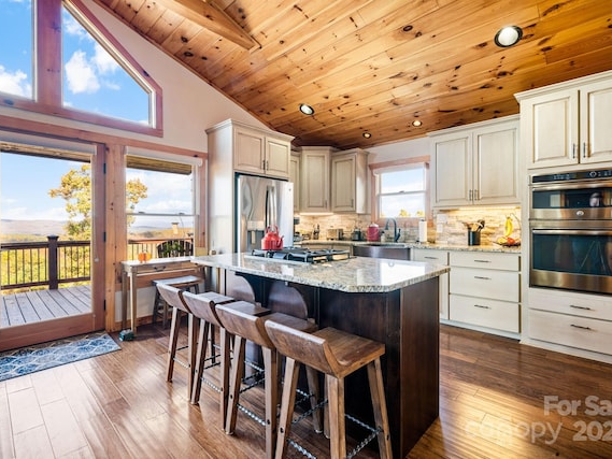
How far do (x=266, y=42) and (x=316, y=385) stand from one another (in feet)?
11.1

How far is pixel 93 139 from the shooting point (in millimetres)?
3384

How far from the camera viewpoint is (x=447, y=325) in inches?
146

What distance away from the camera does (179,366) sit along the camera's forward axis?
8.76 feet

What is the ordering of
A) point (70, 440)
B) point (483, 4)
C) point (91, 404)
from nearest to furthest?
point (70, 440), point (91, 404), point (483, 4)

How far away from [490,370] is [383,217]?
2809 millimetres

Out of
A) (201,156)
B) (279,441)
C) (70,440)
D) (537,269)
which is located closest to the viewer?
(279,441)

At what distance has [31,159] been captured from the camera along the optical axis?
3153mm

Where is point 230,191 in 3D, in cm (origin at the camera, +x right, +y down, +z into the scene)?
(-93, -47, 390)

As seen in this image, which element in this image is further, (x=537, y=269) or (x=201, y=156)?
(x=201, y=156)

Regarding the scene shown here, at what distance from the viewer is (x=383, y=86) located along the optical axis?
364 cm

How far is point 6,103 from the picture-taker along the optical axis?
2.90 meters

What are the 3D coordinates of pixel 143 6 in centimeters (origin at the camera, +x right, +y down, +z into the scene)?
(-172, -237, 336)

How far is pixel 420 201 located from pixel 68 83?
4493 millimetres

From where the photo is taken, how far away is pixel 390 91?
12.2 ft

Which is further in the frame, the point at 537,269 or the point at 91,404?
the point at 537,269

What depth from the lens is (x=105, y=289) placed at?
11.5ft

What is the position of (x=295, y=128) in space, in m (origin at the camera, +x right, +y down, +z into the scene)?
(-0.17, -1.59, 4.94)

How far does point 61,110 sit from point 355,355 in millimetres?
3660

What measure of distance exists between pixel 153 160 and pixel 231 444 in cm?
329

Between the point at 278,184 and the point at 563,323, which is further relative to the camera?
the point at 278,184

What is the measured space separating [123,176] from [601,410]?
4.66 m

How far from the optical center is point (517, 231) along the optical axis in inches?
145
